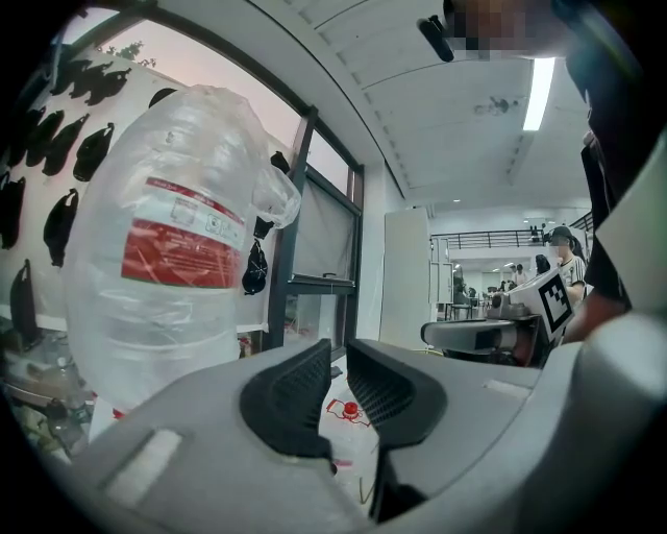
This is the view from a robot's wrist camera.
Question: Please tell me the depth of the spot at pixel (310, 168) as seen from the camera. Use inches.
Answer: Roughly 41.3 in.

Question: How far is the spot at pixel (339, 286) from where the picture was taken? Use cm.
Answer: Estimated at 136.6 cm.

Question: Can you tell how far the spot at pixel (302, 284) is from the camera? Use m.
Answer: It's roughly 1.021 m from the lens.

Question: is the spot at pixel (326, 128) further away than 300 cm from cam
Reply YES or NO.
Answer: NO.

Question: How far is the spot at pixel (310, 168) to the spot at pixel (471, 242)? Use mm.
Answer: Looks like 8124 mm.

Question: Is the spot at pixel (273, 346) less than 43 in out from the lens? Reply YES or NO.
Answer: YES.

